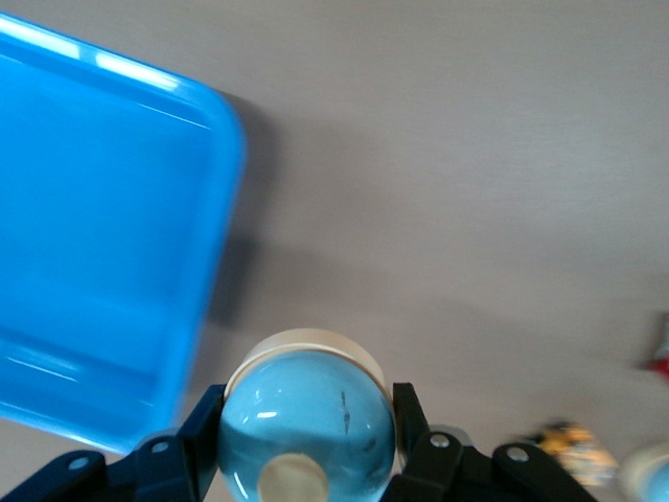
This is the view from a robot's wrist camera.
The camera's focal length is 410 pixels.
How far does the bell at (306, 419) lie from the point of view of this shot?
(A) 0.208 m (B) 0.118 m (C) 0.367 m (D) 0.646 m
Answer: (B)
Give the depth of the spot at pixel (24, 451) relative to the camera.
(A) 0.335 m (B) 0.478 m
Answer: (A)
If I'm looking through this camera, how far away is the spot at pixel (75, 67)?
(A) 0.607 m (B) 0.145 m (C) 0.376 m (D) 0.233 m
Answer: (D)
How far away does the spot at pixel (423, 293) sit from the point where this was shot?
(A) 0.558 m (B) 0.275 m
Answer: (B)
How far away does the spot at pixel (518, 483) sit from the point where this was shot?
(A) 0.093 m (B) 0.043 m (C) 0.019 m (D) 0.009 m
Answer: (A)
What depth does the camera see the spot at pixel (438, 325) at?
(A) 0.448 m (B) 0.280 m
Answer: (B)
